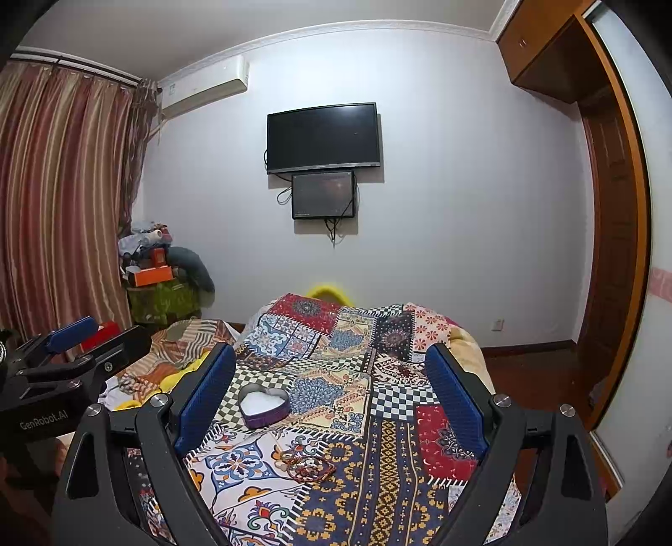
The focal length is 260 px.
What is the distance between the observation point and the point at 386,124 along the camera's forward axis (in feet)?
4.645

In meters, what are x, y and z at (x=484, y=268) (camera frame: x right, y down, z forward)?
(1.034, -0.060, 1.482)

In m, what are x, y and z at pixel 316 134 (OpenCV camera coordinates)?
(-0.071, -0.898, 1.450)

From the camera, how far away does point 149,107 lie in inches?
62.31

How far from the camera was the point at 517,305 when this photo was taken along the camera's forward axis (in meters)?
1.477

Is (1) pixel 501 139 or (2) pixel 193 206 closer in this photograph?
(1) pixel 501 139

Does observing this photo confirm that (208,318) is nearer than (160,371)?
No

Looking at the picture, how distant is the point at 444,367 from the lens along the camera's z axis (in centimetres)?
9.2

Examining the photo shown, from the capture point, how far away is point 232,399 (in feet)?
1.529

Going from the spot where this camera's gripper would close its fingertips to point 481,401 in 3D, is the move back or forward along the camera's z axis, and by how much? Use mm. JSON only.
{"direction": "back", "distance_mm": 60}

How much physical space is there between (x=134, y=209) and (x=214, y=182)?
0.901 metres

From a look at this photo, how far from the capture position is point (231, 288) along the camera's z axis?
186.3 centimetres

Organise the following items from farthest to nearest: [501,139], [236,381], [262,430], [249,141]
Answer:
[249,141]
[501,139]
[236,381]
[262,430]

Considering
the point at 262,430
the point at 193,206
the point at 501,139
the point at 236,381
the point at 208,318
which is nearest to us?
the point at 262,430

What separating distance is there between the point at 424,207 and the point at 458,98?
0.850 meters

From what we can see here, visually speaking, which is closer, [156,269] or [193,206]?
[156,269]

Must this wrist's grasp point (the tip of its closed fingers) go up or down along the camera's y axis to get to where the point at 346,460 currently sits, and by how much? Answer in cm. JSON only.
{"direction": "down", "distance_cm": 21.7}

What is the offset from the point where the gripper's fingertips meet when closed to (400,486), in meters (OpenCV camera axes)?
(0.090, 0.222, 0.105)

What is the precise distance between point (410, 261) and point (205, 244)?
1.483 metres

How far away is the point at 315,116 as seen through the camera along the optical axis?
142.6 cm

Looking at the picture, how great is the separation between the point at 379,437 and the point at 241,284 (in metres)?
1.659

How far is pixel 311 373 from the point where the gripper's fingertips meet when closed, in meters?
0.469

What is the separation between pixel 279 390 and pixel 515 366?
5.873 ft

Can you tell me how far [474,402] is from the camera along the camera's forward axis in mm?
70

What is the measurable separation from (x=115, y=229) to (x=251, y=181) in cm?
117.1

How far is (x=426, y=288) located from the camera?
159.2 centimetres

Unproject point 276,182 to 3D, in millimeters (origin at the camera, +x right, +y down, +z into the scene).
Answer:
(-342, -636, 1635)
